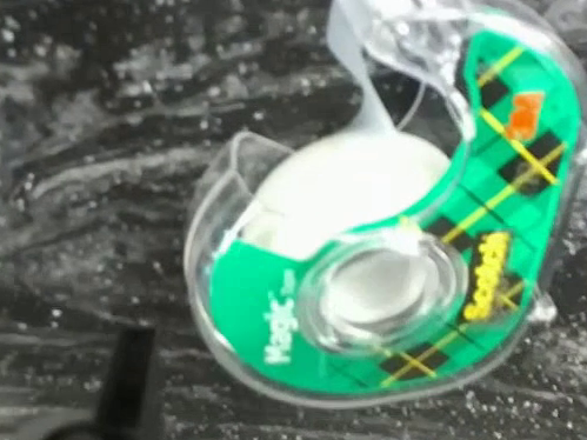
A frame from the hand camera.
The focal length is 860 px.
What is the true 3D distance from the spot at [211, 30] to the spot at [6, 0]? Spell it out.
Seven centimetres.
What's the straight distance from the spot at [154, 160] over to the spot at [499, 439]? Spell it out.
Twenty-two centimetres.
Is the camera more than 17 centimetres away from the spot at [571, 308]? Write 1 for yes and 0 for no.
1
